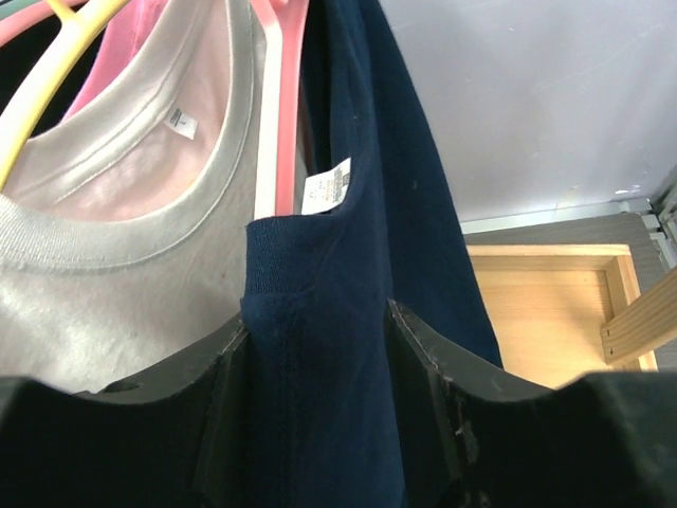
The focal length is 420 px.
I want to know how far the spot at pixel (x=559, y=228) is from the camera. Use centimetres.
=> 61.0 centimetres.
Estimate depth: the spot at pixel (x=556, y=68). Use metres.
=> 0.415 metres.
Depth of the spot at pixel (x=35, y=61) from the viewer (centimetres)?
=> 19.6 centimetres.
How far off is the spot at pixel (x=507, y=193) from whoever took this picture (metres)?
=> 0.594 metres.
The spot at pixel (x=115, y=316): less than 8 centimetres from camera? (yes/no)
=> No.
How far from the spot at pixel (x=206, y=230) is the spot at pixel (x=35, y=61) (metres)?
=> 0.111 metres.
